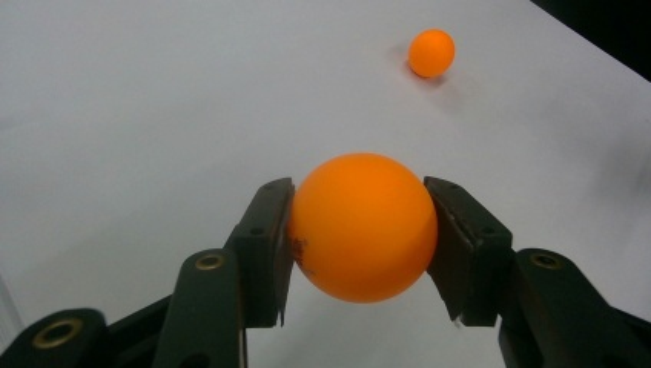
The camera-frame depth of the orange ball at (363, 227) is 6.4 cm.
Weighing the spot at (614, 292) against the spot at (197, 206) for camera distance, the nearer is the spot at (197, 206).
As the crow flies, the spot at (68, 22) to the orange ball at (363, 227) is 28.8 cm.
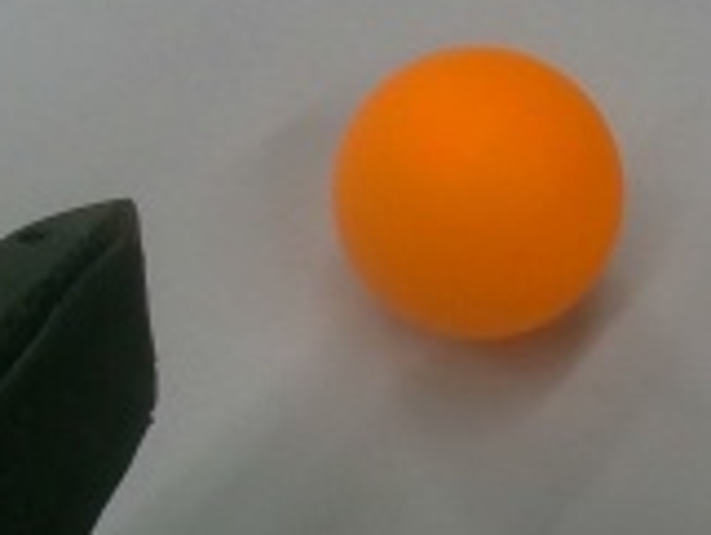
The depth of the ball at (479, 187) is 11.6 cm.
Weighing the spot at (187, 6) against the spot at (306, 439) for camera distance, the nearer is the spot at (306, 439).
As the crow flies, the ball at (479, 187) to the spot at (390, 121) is 1.5 cm.
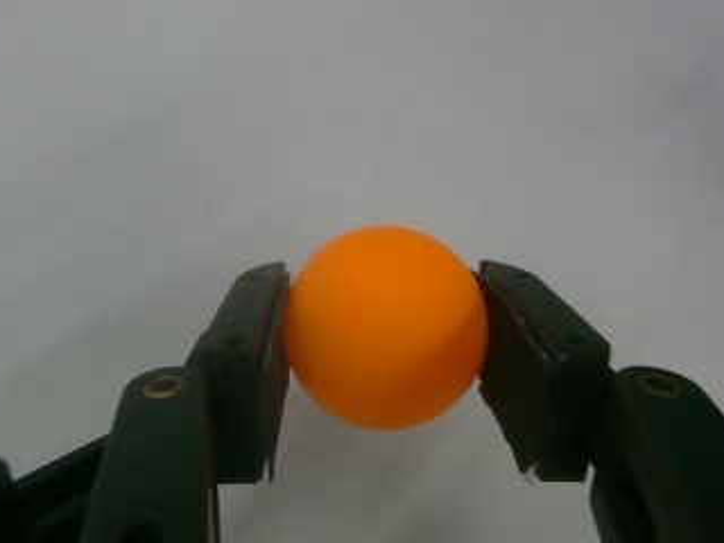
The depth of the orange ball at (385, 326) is 7.1 cm.
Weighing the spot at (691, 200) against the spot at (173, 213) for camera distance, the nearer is the spot at (173, 213).
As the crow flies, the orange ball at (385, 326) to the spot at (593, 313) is 13.7 cm.
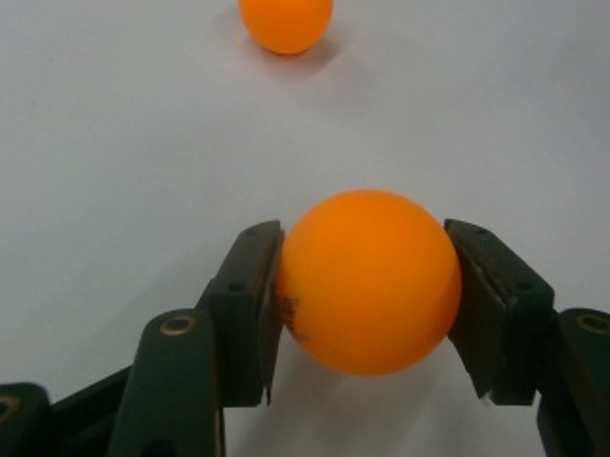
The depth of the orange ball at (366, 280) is 6.6 cm.
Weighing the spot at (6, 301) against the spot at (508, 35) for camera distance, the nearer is the spot at (6, 301).
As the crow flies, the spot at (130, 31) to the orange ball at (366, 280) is 18.2 cm.
